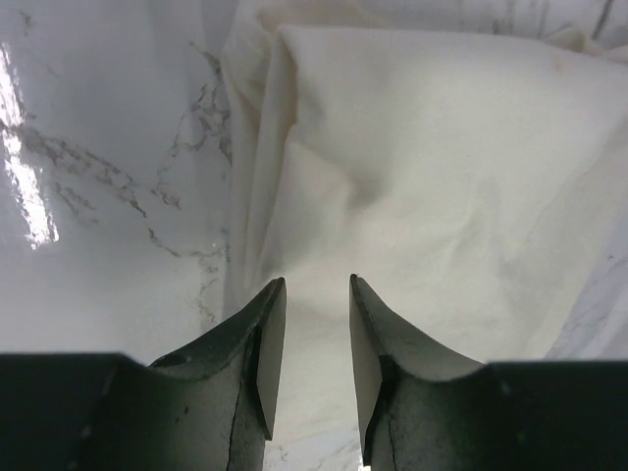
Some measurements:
Estimate depth: point (191, 97). Give it in inches. A rough figure will do. Reply in plain English.
=> The camera sees point (191, 97) at a depth of 5in.
Estimate depth: point (162, 229). Give it in inches. A rough figure will do. Reply in plain English.
=> The camera sees point (162, 229) at a depth of 6in.
Estimate depth: point (609, 335). Give it in inches. A rough figure will do. Reply in plain English.
=> The camera sees point (609, 335) at a depth of 19in.
Estimate depth: point (335, 103). Give it in inches. A rough figure will do. Reply in plain English.
=> The camera sees point (335, 103) at a depth of 5in.
Estimate depth: point (497, 218). Give it in inches. A rough figure will do. Reply in plain English.
=> The camera sees point (497, 218) at a depth of 7in.
Estimate depth: point (551, 272). Give it in inches. A rough figure will do. Reply in plain English.
=> The camera sees point (551, 272) at a depth of 10in.
Give the 3D distance separating point (609, 335) and point (162, 229). Give it in inches. A rough figure will do. Reply in plain English.
=> The segment joining point (609, 335) and point (162, 229) has a length of 22in.
